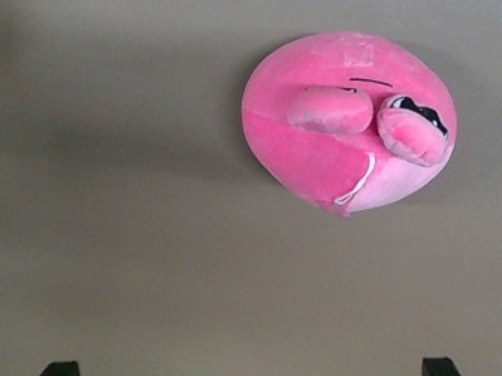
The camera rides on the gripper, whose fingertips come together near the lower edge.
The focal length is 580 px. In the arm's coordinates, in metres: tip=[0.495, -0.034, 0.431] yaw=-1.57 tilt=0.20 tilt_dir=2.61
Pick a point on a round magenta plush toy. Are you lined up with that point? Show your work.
Round magenta plush toy: at (348, 117)
Going straight down, the gripper lands at: (311, 132)
Error right in the image ≈ 0.028 m
Error up in the image ≈ 0.022 m
Image right, in the arm's axes = (cos(yaw), sin(yaw)) = (cos(-1.57), sin(-1.57)) = (0.001, -1.000)
Image up, in the arm's axes = (-sin(yaw), cos(yaw)) = (1.000, 0.001)
Move = error right · image right + error up · image up = 0.028 · (0.001, -1.000) + 0.022 · (1.000, 0.001) = (0.022, -0.028) m
New position = tip + move = (0.495, -0.034) + (0.022, -0.028) = (0.517, -0.062) m
Length of the move = √(0.022² + (-0.028)²) = 0.036 m
Lined up (within 0.02 m)? 0.036 ≥ 0.02, so no
